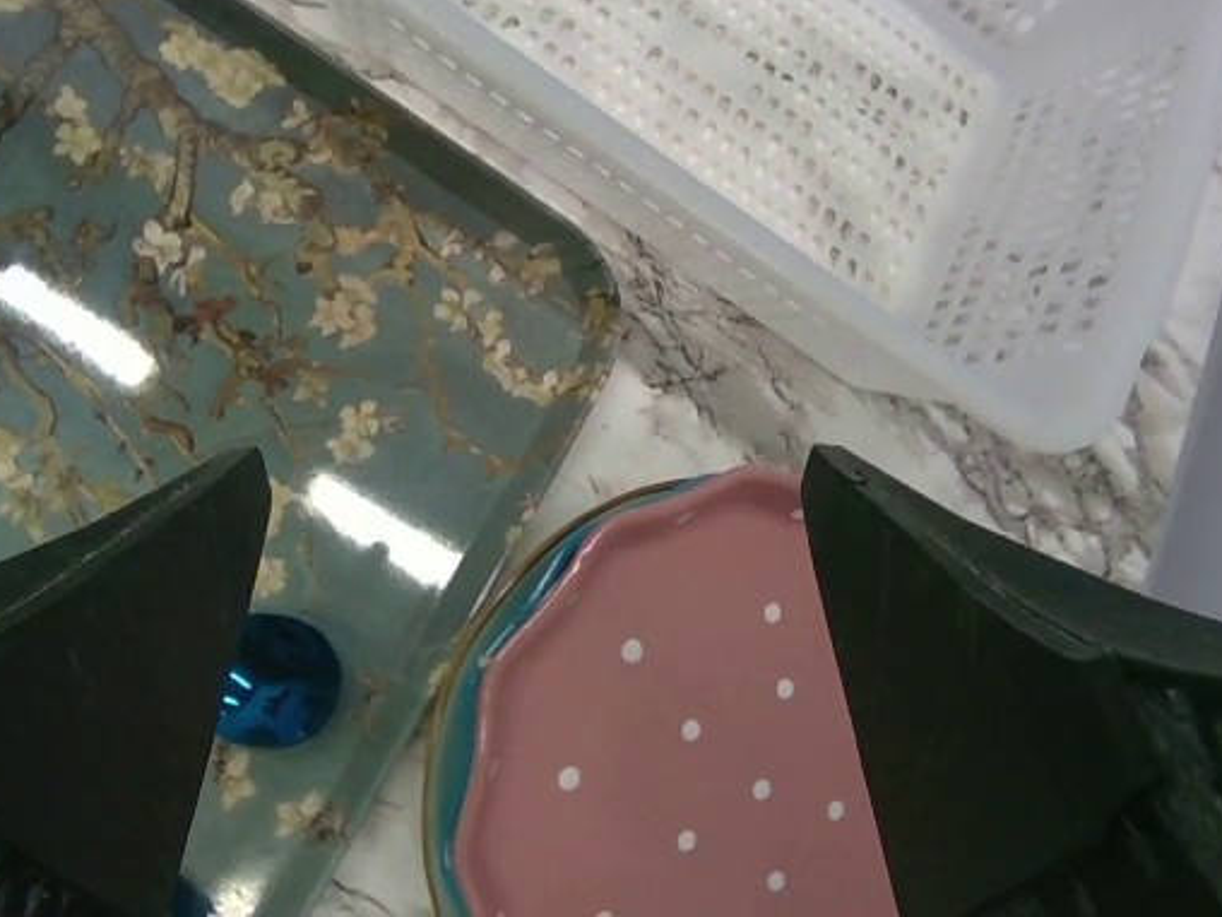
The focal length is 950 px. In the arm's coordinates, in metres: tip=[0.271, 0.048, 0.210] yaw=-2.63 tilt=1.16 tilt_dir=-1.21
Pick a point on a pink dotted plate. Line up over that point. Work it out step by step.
Pink dotted plate: pixel (667, 766)
Where the gripper would land: (377, 544)
Offset right in the image ≈ 0.085 m
Offset up in the image ≈ -0.069 m
Image right, in the arm's axes = (cos(yaw), sin(yaw)) = (cos(-2.63), sin(-2.63)) = (-0.872, -0.490)
Image up, in the arm's axes = (-sin(yaw), cos(yaw)) = (0.490, -0.872)
Move = offset right × image right + offset up × image up = 0.085 × (-0.872, -0.490) + (-0.069) × (0.490, -0.872) = (-0.108, 0.019) m
Goal = tip + move = (0.271, 0.048) + (-0.108, 0.019) = (0.163, 0.067) m
Length of the move = √((-0.108)² + 0.019²) = 0.110 m
Lined up already (within 0.02 m)? 0.110 ≥ 0.02, so no
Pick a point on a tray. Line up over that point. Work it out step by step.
Tray: pixel (164, 244)
Where the gripper would land: (377, 544)
Offset right in the image ≈ -0.077 m
Offset up in the image ≈ 0.102 m
Image right, in the arm's axes = (cos(yaw), sin(yaw)) = (cos(-2.63), sin(-2.63)) = (-0.872, -0.490)
Image up, in the arm's axes = (-sin(yaw), cos(yaw)) = (0.490, -0.872)
Move = offset right × image right + offset up × image up = -0.077 × (-0.872, -0.490) + 0.102 × (0.490, -0.872) = (0.117, -0.051) m
Goal = tip + move = (0.271, 0.048) + (0.117, -0.051) = (0.388, -0.003) m
Length of the move = √(0.117² + (-0.051)²) = 0.128 m
Lined up already (within 0.02 m)? 0.128 ≥ 0.02, so no
